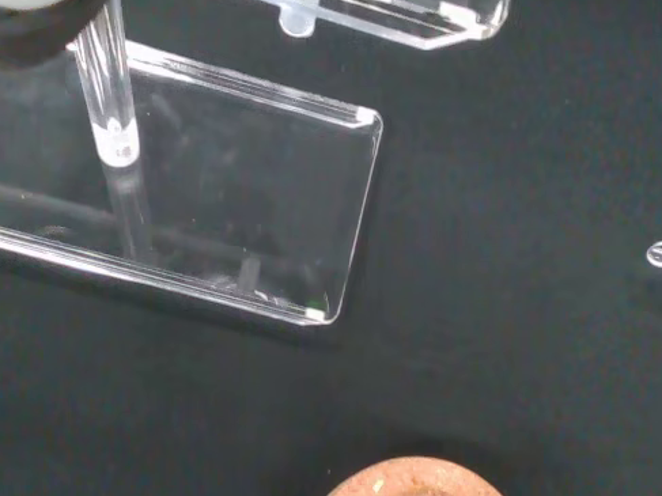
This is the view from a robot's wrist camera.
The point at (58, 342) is 0.000 m above the table.
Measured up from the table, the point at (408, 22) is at 0.173 m.
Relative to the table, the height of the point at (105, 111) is 0.042 m.
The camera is 0.305 m above the table.
